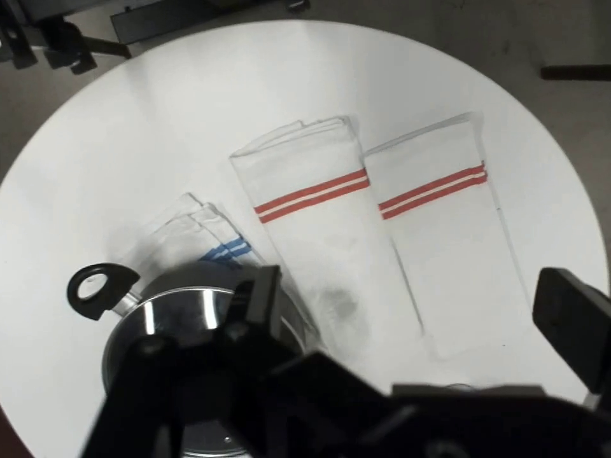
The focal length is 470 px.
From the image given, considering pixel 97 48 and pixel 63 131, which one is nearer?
pixel 97 48

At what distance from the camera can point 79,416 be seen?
720mm

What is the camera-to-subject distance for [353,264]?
0.635m

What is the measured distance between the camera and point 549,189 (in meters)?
0.607

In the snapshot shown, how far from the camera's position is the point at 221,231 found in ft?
2.028

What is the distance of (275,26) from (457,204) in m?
0.318

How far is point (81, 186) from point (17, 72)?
88.1 cm

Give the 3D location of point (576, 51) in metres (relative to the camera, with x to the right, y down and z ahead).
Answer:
(0.739, -0.485, 1.253)

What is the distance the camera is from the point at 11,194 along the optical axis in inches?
23.73

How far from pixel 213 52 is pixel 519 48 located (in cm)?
102.1

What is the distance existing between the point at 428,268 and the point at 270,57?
13.51 inches

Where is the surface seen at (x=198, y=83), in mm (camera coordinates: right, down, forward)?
(-127, -173, 561)

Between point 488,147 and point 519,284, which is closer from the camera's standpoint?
point 488,147

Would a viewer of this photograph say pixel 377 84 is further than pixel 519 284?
No

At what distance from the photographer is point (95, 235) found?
0.622m

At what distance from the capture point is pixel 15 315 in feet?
2.167

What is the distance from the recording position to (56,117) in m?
0.571

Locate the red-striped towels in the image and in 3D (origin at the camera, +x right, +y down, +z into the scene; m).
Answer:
[318, 184], at (0.017, -0.057, 0.598)
